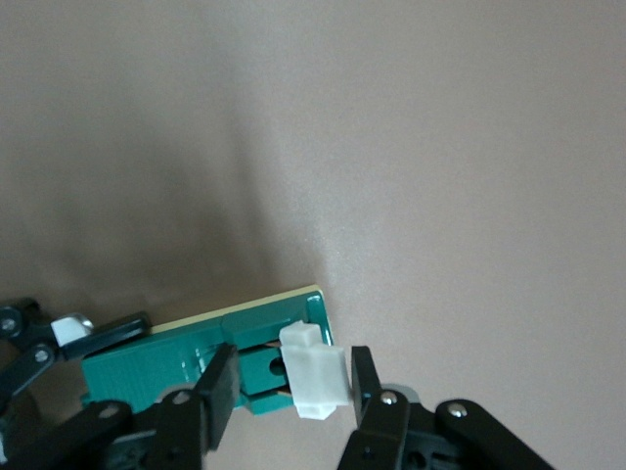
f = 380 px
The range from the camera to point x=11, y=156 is nineteen centimetres.
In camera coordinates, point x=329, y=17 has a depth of twenty-one centimetres.
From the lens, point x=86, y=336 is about eighteen centimetres away.
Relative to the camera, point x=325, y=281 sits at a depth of twenty-two centimetres.
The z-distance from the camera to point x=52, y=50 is nineteen centimetres.
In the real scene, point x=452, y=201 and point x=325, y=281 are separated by nine centimetres, point to point.
